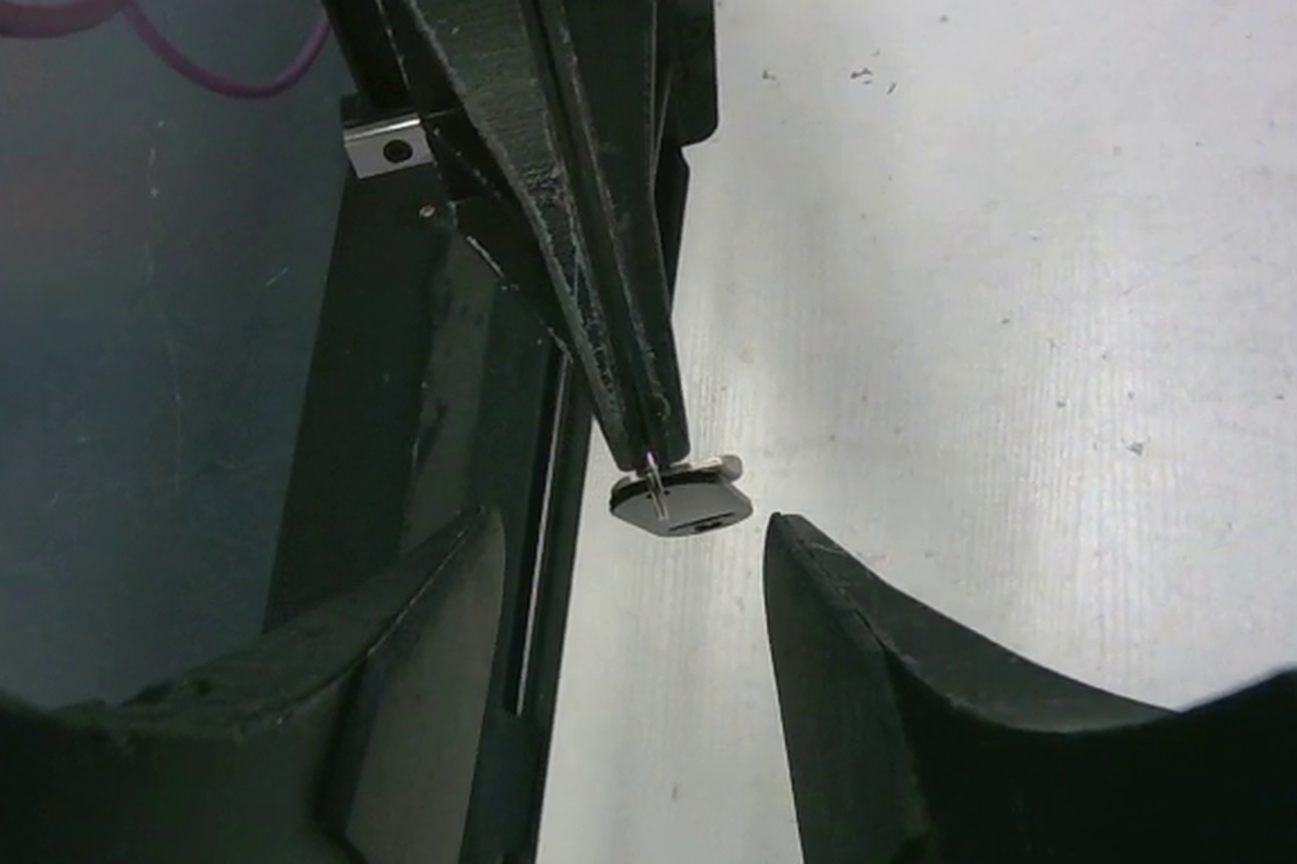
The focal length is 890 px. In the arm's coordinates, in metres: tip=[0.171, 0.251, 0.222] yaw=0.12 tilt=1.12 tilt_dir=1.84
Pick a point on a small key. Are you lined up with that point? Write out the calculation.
Small key: at (686, 499)
Going straight down, the gripper lands at: (645, 539)
Gap right in the picture ≈ 0.008 m
Gap up in the picture ≈ 0.006 m
Picture right, in the arm's axes = (cos(yaw), sin(yaw)) = (cos(0.12), sin(0.12)) = (0.993, 0.120)
Picture up, in the arm's axes = (-sin(yaw), cos(yaw)) = (-0.120, 0.993)
Move = gap right × picture right + gap up × picture up = 0.008 × (0.993, 0.120) + 0.006 × (-0.120, 0.993) = (0.007, 0.007) m
Goal = tip + move = (0.171, 0.251) + (0.007, 0.007) = (0.178, 0.258) m
Length of the move = √(0.007² + 0.007²) = 0.010 m
Lined up (within 0.02 m)? 0.010 < 0.02, so yes
